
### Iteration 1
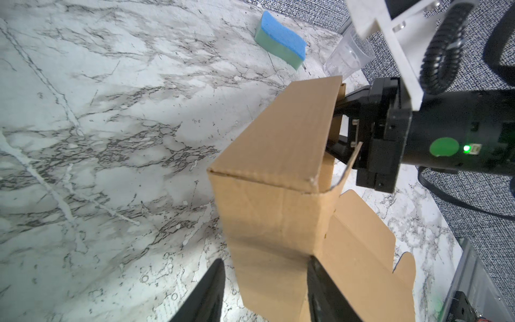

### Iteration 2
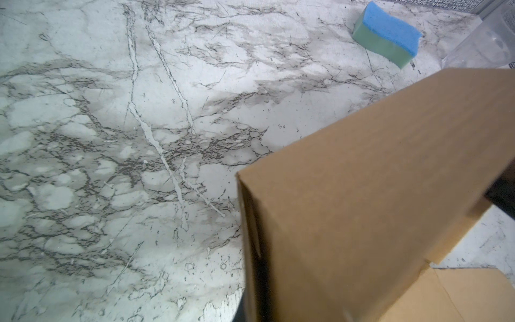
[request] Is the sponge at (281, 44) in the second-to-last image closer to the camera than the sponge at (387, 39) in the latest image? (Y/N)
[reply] N
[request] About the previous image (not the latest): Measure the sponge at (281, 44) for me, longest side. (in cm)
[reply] 11.1
